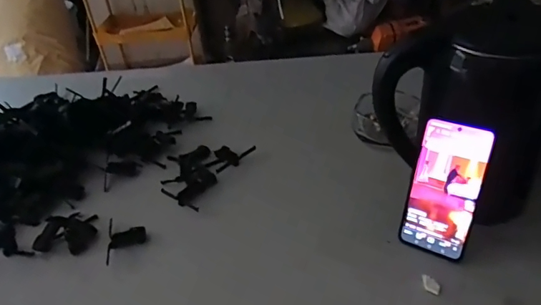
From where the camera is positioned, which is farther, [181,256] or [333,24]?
[333,24]

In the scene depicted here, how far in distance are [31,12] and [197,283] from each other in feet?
5.929

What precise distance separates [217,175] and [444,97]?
0.350 meters

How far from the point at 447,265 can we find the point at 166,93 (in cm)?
66.2

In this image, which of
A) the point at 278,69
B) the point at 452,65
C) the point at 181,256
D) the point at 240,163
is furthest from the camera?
the point at 278,69

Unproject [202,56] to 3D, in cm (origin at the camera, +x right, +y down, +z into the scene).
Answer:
(-32.2, -45.8, 214.0)

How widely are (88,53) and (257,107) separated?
1321 millimetres

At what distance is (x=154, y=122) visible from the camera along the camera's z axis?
814 mm

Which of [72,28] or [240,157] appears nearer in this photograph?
[240,157]

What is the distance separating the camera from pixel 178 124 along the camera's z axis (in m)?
0.826

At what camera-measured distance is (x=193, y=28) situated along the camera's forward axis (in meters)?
1.962

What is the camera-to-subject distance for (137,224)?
0.624 m

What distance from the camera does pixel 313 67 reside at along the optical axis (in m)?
1.109

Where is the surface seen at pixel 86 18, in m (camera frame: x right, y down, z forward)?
(-0.827, -0.601, 2.025)

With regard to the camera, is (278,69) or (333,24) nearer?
(278,69)

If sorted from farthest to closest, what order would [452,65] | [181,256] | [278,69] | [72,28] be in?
[72,28], [278,69], [181,256], [452,65]

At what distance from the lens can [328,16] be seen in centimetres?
207.9

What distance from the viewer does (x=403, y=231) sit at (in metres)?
0.562

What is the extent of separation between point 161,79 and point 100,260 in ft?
1.805

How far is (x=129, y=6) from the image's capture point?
2.048 meters

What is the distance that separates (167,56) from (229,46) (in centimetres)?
32.0

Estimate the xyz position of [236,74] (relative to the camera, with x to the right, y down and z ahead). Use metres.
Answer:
(-0.084, -0.192, 1.111)

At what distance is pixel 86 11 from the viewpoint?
6.440 feet
